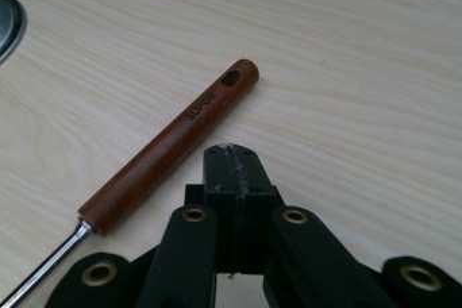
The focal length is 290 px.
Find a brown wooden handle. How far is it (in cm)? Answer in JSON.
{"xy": [122, 195], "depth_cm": 13.1}
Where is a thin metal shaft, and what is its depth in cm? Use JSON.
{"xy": [84, 230], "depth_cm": 13.4}
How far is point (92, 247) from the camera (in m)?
0.13
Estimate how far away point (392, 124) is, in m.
0.16
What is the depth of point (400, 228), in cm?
13.2
